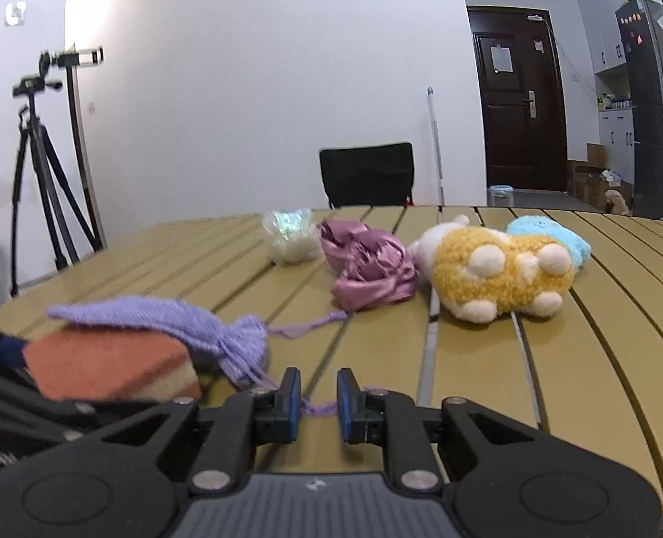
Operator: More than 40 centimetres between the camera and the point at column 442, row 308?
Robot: no
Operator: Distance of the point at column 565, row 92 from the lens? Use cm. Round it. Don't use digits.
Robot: two hundred ninety centimetres
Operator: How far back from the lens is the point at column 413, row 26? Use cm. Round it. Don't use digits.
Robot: one hundred thirty-nine centimetres
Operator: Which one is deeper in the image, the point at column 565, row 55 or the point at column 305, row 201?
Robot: the point at column 565, row 55
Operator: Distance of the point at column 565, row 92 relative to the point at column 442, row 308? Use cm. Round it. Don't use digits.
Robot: four hundred sixteen centimetres
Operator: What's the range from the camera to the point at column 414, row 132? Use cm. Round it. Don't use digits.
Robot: one hundred sixty centimetres
